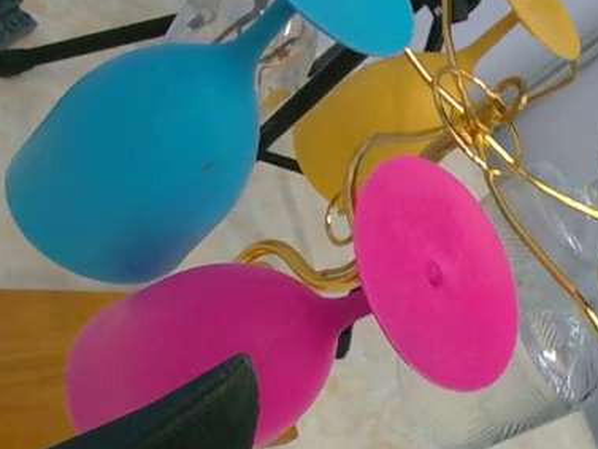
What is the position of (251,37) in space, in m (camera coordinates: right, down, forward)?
(-0.015, -0.067, 0.260)

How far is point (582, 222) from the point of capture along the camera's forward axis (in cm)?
30.3

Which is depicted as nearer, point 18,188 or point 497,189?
point 497,189

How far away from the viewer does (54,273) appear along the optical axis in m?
0.51

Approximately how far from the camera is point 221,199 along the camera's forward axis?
0.29m

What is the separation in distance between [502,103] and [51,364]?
319 mm

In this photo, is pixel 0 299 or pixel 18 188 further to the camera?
pixel 0 299

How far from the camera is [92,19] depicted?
25.92 inches

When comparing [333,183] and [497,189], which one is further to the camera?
[333,183]

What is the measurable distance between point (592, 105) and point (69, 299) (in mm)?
786

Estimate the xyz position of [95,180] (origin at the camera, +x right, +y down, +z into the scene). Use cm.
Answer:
(-7.3, -1.6, 28.1)

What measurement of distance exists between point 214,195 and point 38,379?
223 millimetres

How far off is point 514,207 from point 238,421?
0.20 meters

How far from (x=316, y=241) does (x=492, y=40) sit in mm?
350

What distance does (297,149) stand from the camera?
0.44 metres

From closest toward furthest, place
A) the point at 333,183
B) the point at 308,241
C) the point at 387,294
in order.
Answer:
the point at 387,294
the point at 333,183
the point at 308,241

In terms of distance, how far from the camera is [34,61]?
1.839 ft

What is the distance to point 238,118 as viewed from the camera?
277 mm

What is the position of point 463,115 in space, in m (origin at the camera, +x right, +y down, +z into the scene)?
(0.072, -0.048, 0.296)

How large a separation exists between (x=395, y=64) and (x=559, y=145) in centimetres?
69.3

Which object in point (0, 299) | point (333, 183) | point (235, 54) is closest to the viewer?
point (235, 54)

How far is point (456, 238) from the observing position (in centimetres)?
21.9

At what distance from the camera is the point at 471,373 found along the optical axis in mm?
195
